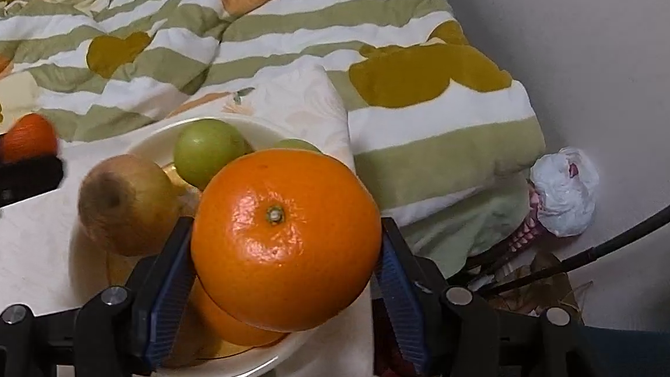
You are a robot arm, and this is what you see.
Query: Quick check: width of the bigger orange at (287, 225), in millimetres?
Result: ~52 mm
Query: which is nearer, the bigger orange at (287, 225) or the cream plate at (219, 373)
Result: the bigger orange
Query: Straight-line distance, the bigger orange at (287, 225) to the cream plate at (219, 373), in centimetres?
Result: ~14.9 cm
